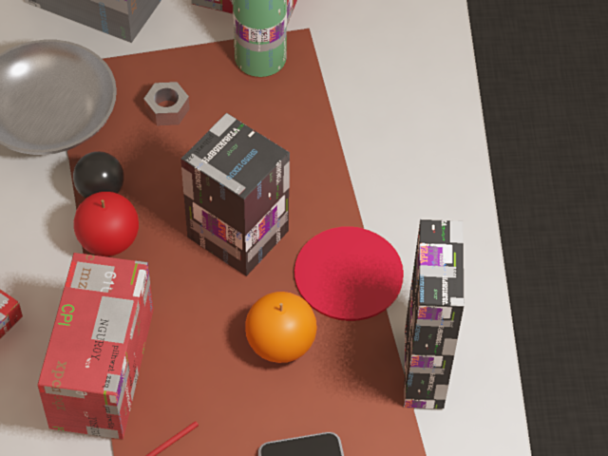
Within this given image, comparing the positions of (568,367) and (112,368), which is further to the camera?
(568,367)

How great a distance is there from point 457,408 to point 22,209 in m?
0.460

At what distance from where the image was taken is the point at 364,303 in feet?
4.752

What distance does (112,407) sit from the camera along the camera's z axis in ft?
4.335

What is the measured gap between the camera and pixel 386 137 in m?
1.564

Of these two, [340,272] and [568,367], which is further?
[568,367]

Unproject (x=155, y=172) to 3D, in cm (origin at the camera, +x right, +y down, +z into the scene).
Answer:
(-14.6, -5.4, 153.3)

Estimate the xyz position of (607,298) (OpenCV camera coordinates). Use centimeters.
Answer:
(47.1, 11.0, 243.1)

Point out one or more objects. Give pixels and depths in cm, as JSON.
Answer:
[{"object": "bowl", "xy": [52, 96], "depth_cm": 157.8}]

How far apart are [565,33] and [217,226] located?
144.4 centimetres

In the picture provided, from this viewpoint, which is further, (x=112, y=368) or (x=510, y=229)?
(x=510, y=229)

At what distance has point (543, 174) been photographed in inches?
100.84

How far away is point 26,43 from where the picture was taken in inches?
62.11

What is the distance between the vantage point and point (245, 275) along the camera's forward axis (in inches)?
57.75

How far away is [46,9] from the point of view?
164.8 cm

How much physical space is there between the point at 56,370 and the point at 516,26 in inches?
63.32

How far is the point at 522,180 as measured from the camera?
2.554 metres

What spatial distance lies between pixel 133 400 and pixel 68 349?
97 millimetres
